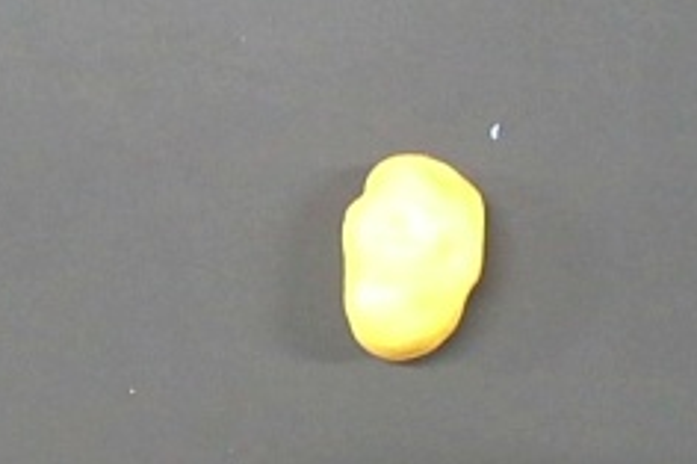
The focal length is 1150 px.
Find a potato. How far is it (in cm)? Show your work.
Location: (414, 255)
Opposite edges: (414, 155), (414, 359)
Apparent span = 359 - 155 = 204 px
Real span ~ 9.3 cm
Distance = focal length * real span / apparent span = 1150 * 9.3 / 204 = 52.4 cm
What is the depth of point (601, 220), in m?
0.553
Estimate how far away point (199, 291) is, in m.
0.564
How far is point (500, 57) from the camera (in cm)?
54.2
